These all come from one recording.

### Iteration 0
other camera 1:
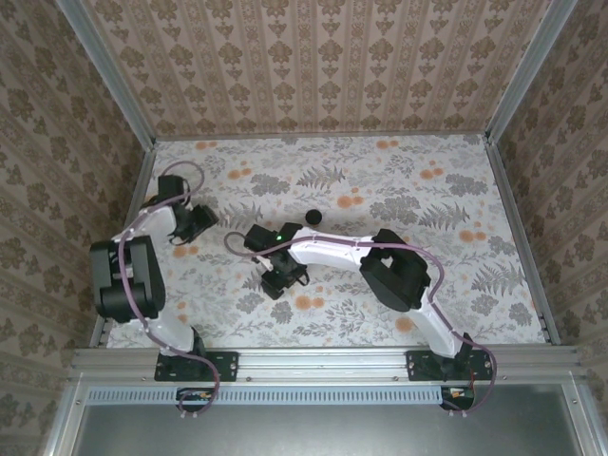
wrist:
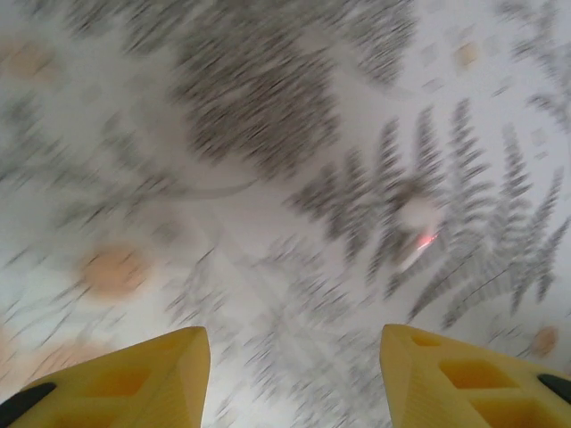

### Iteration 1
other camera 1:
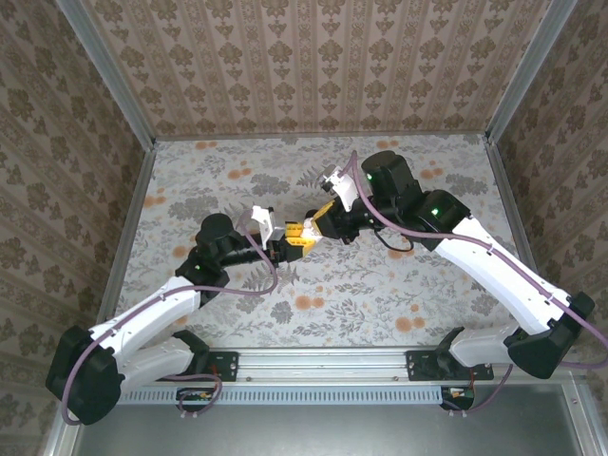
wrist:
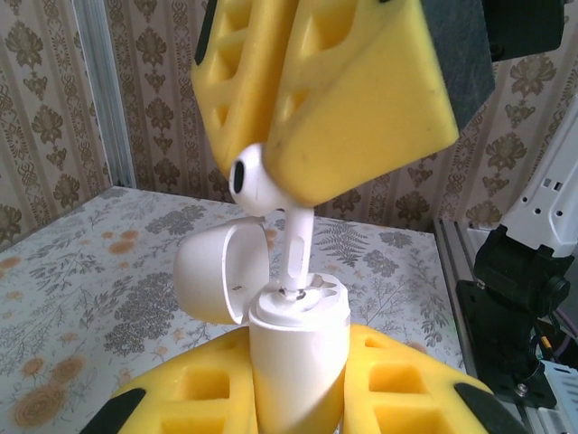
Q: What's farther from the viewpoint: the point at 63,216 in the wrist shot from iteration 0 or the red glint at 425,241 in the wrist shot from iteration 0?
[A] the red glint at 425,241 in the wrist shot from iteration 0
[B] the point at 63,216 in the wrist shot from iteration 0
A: [A] the red glint at 425,241 in the wrist shot from iteration 0
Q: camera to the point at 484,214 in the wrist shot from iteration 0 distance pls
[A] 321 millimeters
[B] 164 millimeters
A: [B] 164 millimeters
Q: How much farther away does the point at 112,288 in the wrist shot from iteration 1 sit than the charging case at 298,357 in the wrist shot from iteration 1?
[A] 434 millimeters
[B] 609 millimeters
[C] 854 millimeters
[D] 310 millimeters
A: [A] 434 millimeters
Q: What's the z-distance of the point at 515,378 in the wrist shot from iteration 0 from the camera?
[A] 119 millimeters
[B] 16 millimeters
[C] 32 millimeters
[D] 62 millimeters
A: [D] 62 millimeters
